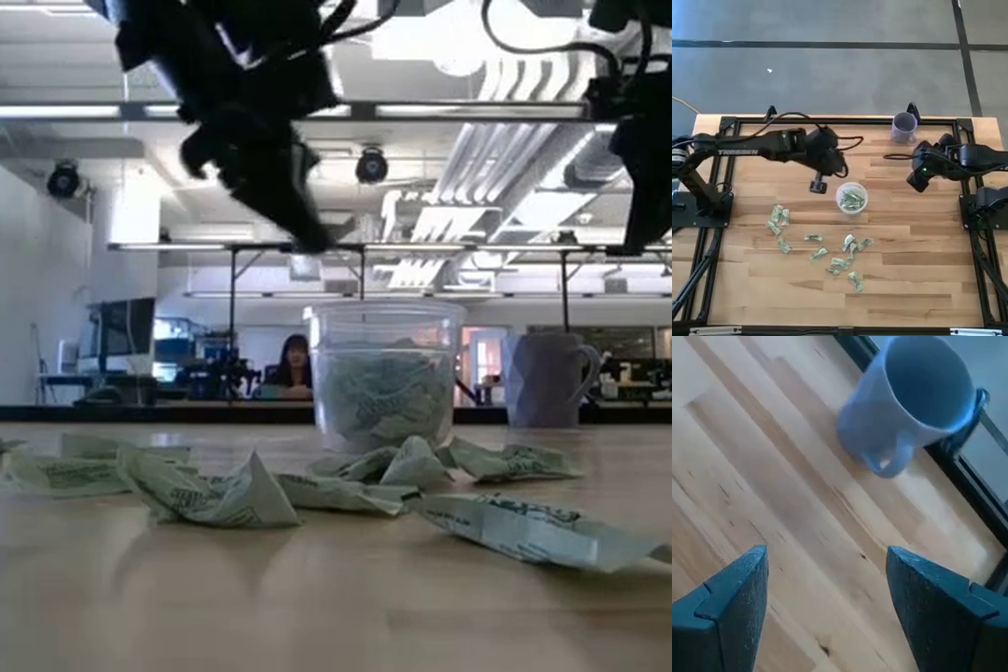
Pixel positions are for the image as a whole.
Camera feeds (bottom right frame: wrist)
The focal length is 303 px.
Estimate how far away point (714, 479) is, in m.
0.259
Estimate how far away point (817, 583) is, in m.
0.269
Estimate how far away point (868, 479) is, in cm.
30.9
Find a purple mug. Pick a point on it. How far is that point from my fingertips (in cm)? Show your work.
Where the fingertips would meet: pixel (832, 556), depth ≈ 10.9 cm
Purple mug: pixel (916, 397), depth ≈ 28.2 cm
Forward = object depth − fingertip depth = 28.2 − 10.9 = 17.3 cm
Right of the fingertips ≈ 9.6 cm
Down from the fingertips ≈ -12.0 cm
Total distance = √(forward² + right² + down²) = √(17.3² + 9.6² + (-12.0)²) = 23.1 cm
